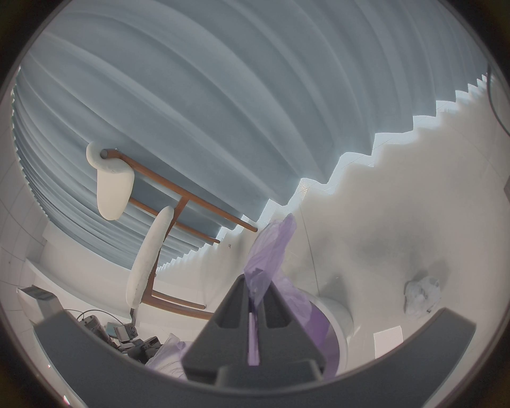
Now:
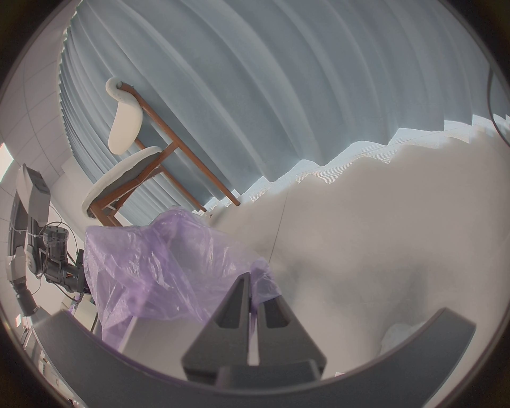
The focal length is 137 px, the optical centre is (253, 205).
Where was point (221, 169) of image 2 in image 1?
[234, 207]
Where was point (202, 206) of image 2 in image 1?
[214, 239]
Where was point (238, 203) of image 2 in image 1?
[255, 229]
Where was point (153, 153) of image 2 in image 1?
[172, 218]
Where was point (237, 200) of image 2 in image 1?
[253, 227]
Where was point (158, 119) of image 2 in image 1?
[158, 178]
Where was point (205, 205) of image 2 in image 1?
[217, 237]
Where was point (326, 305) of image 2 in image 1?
[366, 285]
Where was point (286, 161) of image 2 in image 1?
[290, 184]
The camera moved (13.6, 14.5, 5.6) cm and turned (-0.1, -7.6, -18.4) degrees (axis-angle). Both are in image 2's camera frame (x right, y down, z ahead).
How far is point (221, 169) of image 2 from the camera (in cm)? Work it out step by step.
In image 1: (234, 207)
Lens distortion: small
With the camera's turn undone = (234, 207) rotated by (0.1, 7.6, 18.4) degrees = (252, 204)
Parallax in y = 204 - 169 = 35 px
Pixels from centre = 204 - 205 = -1 px
Depth = (focal length * move down - pixels from centre * move ahead) / parallax = (137 * 14.5 - (-1) * 5.6) / 35 = (1986.5 - (-5.6)) / 35 = 1992.1 / 35 = 56.9 cm
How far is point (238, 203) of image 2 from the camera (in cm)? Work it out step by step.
In image 1: (255, 229)
Lens distortion: small
With the camera's turn undone = (255, 229) rotated by (0.1, 7.6, 18.4) degrees = (265, 231)
Parallax in y = 231 - 203 = 28 px
Pixels from centre = 231 - 205 = 26 px
Depth = (focal length * move down - pixels from centre * move ahead) / parallax = (137 * 14.5 - 26 * 5.6) / 28 = (1986.5 - 145.6) / 28 = 1840.9 / 28 = 65.7 cm
